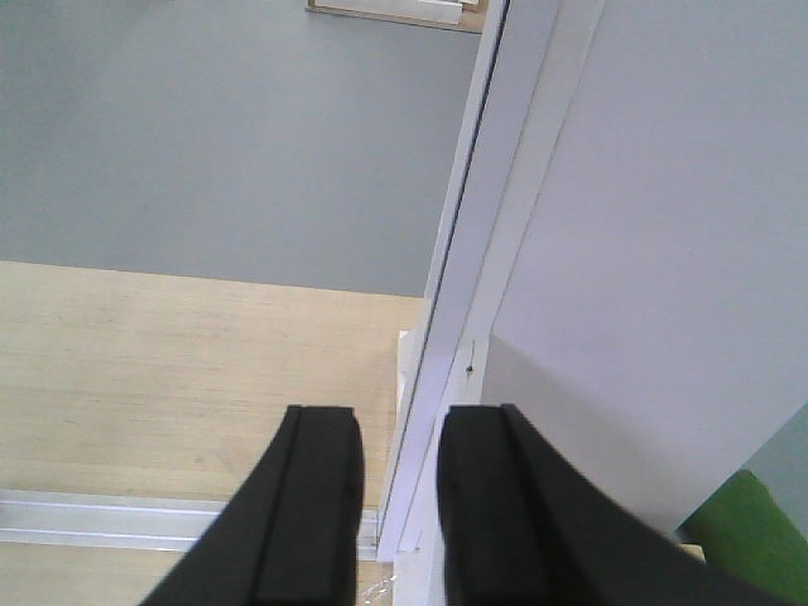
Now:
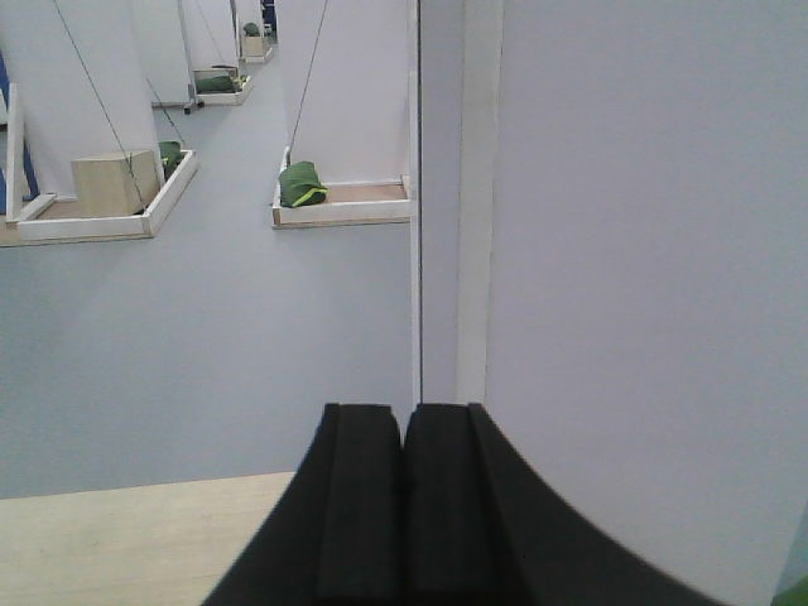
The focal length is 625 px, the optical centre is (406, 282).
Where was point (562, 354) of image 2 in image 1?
[581, 294]
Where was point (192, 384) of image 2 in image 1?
[208, 177]
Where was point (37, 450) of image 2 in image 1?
[55, 217]
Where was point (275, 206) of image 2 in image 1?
out of view
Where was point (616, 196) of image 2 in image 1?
[686, 162]
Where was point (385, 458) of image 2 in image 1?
on the gripper
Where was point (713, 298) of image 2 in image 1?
[748, 271]
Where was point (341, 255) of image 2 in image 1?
[375, 58]
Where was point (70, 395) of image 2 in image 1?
[87, 165]
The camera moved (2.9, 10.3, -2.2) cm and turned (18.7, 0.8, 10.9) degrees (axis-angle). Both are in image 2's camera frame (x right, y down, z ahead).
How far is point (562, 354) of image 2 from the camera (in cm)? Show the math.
Same point in image 1: (581, 294)
Lens distortion: small
Without the rotation = (581, 294) rotated by (-18.7, -0.8, -10.9) degrees = (600, 470)
Parallax in y = 470 − 354 = 116 px
Pixels from centre = 470 − 282 = 188 px
Depth = (focal length × move down − pixels from centre × move ahead) ÷ parallax = (625 × 10.3 − 188 × (-2.2)) ÷ 116 = (6437.5 − (-413.6)) ÷ 116 = 6851.1 ÷ 116 = 59.1 cm
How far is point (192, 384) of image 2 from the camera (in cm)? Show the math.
Same point in image 1: (208, 177)
Lens distortion: small
Without the rotation = (208, 177) rotated by (-18.7, -0.8, -10.9) degrees = (200, 423)
Parallax in y = 423 − 384 = 39 px
Pixels from centre = 423 − 282 = 141 px
Depth = (focal length × move down − pixels from centre × move ahead) ÷ parallax = (625 × 10.3 − 141 × (-2.2)) ÷ 39 = (6437.5 − (-310.2)) ÷ 39 = 6747.7 ÷ 39 = 173.0 cm
